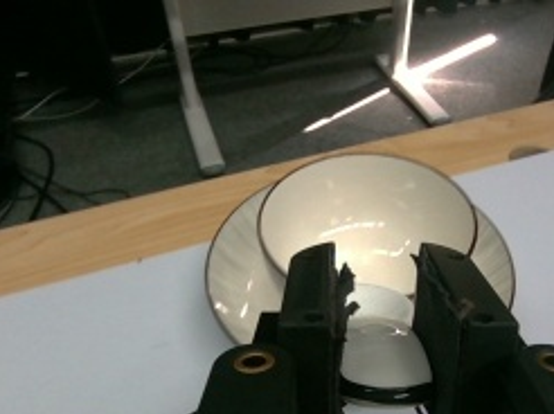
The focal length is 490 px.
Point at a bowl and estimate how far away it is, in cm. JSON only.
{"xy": [372, 203], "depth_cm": 29.8}
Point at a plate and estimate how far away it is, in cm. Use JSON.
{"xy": [242, 275], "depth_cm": 29.8}
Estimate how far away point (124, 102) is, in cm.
172.8
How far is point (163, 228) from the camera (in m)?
0.384
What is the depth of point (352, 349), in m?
0.095
